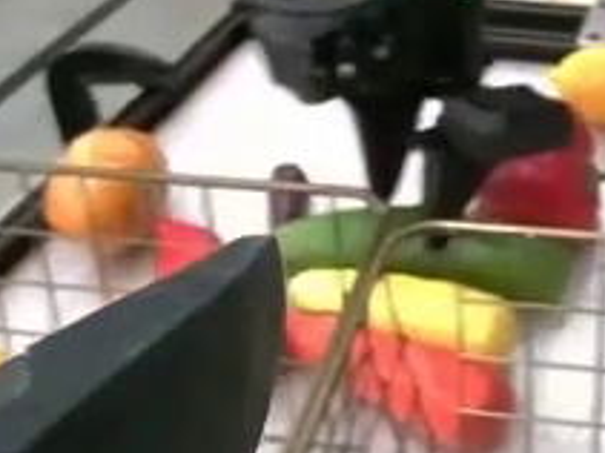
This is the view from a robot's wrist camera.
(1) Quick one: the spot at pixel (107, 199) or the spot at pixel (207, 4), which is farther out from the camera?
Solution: spot at pixel (207, 4)
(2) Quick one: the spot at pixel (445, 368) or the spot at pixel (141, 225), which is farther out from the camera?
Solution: spot at pixel (141, 225)
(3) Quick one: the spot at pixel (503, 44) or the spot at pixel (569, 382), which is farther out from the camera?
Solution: spot at pixel (503, 44)
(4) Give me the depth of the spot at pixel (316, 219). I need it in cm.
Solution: 53.7
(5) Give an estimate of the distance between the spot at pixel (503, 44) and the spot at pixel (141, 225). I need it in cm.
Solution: 31.9
